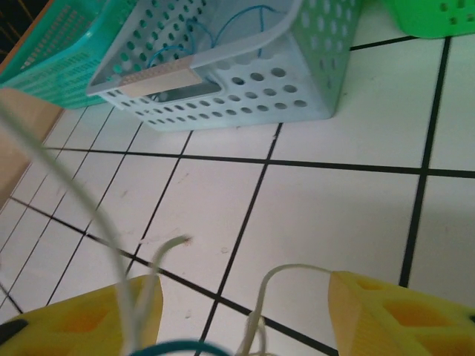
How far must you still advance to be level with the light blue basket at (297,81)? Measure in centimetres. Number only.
11.0

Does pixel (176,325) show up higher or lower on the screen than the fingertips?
lower

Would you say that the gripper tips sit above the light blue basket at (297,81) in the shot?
no

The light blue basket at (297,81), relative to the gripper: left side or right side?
right

